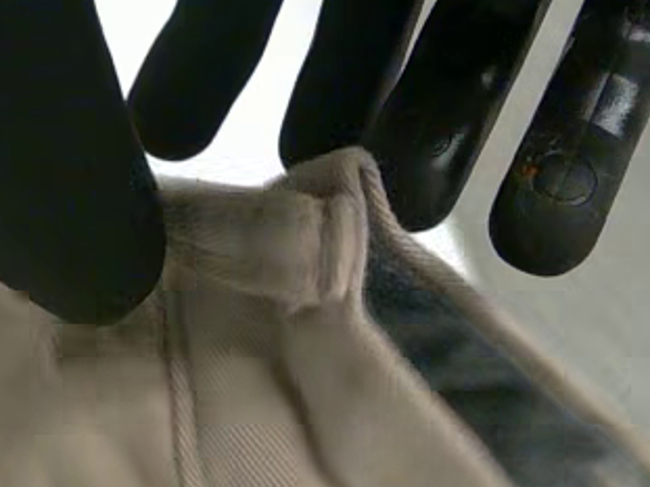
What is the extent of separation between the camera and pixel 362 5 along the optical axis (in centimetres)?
14.6

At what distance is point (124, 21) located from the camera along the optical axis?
1.416ft

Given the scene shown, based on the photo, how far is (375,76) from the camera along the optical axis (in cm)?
14.9

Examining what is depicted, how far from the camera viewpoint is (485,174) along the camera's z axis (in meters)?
0.69

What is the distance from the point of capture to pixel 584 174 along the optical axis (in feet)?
0.40

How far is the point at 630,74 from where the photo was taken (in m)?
0.12
